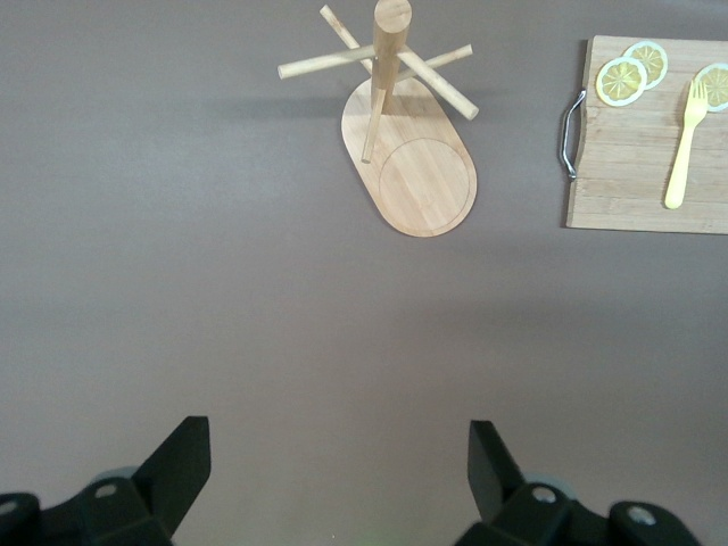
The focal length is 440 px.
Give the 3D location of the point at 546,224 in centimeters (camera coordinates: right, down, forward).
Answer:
(24.5, -7.3, 60.3)

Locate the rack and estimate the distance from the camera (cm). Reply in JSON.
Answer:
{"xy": [412, 171], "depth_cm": 57.9}

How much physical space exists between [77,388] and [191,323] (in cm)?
19.9

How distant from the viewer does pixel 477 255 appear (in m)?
0.610

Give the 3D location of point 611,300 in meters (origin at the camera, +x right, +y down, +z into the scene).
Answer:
(0.346, 0.033, 0.622)

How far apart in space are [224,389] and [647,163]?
65.9cm

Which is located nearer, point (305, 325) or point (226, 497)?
point (305, 325)

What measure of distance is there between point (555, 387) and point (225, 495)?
522 millimetres

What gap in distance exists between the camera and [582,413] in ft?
2.136

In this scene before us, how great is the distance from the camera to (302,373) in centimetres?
63.6

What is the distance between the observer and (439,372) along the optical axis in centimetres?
63.8

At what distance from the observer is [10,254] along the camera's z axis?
602 millimetres

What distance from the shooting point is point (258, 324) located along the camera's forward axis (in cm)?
62.3

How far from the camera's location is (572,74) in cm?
57.0

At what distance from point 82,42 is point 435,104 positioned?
1.499 feet

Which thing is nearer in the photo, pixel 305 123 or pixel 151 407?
pixel 305 123

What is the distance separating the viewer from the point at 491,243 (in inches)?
23.90

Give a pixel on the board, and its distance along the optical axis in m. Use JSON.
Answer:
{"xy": [637, 159], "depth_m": 0.574}
